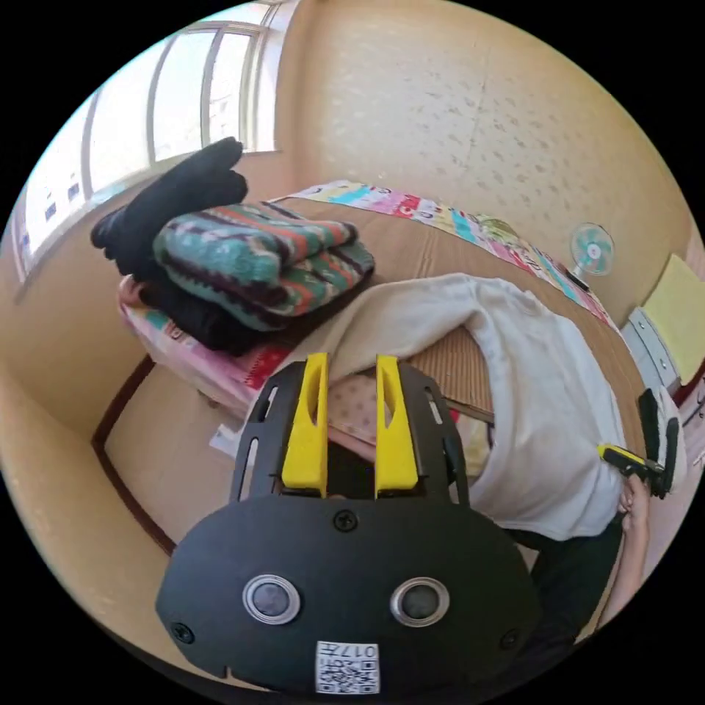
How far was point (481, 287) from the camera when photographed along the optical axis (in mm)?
444

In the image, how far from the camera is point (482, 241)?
2.980ft

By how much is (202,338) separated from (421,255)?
0.625 m

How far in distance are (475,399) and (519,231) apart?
1.853 meters

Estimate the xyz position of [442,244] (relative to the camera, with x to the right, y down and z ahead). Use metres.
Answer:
(0.343, -0.458, 0.709)

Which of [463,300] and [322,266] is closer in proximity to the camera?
[322,266]

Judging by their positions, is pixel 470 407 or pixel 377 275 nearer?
pixel 470 407

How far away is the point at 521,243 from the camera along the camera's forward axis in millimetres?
1095

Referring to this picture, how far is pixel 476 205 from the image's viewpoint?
1215mm

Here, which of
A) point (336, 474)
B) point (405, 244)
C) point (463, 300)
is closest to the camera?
point (336, 474)

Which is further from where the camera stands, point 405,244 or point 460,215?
point 460,215

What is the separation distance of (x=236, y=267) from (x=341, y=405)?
8.02 inches

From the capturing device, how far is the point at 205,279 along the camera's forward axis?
7.27 inches

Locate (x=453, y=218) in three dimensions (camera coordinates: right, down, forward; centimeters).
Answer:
(65.7, -95.7, 111.8)

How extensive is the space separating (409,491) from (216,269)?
0.231m

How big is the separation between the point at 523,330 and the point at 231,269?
1.881ft

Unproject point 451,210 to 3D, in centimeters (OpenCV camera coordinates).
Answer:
(73.0, -114.9, 124.8)

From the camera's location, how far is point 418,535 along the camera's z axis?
42 millimetres

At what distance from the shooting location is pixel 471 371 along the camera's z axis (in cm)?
31.6

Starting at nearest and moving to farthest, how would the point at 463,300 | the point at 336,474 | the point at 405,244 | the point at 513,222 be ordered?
the point at 336,474 < the point at 463,300 < the point at 405,244 < the point at 513,222

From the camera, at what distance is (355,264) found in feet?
1.116

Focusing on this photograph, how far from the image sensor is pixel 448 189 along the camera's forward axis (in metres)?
1.216

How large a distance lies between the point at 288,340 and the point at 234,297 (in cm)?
12.4
